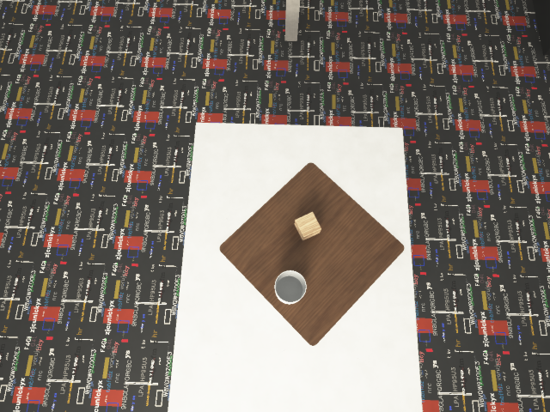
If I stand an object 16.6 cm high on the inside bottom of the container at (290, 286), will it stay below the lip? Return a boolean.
False
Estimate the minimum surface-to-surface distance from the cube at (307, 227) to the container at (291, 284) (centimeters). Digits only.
9.7
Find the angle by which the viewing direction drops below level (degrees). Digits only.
73
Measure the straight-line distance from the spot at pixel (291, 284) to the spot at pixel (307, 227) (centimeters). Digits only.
15.2
